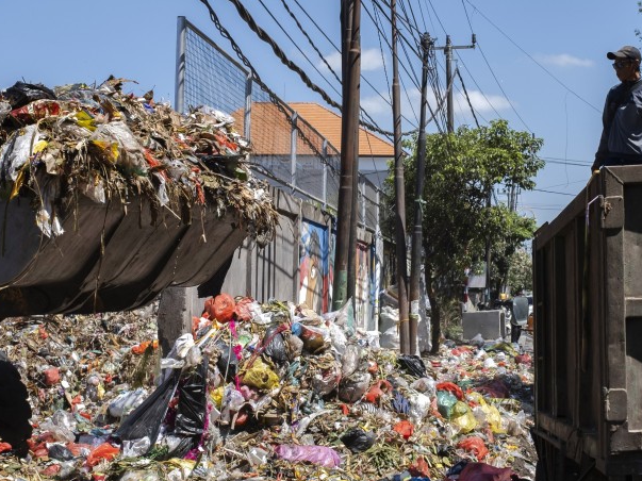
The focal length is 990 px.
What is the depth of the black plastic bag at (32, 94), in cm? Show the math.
Edges: (5, 99), (52, 89)
Actual span: about 24.5 cm
Span in the image = sqrt((52 - 5)^2 + (99 - 89)^2) = 48 px
Depth = focal length * actual span / span in the image = 990 * 24.5 / 48 = 505.3 cm
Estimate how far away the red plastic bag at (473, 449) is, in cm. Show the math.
Edges: (459, 440), (485, 457)
Actual span: about 29.9 cm
Span in the image = sqrt((485 - 459)^2 + (457 - 440)^2) = 31 px
Depth = focal length * actual span / span in the image = 990 * 29.9 / 31 = 954.9 cm
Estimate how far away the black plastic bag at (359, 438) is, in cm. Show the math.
Edges: (340, 439), (375, 439)
Actual span: about 31.8 cm
Span in the image = 375 - 340 = 35 px
Depth = focal length * actual span / span in the image = 990 * 31.8 / 35 = 899.5 cm
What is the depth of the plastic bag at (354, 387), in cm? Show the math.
Edges: (340, 400), (369, 373)
Actual span: about 39.7 cm
Span in the image = sqrt((369 - 340)^2 + (400 - 373)^2) = 40 px
Depth = focal length * actual span / span in the image = 990 * 39.7 / 40 = 982.6 cm
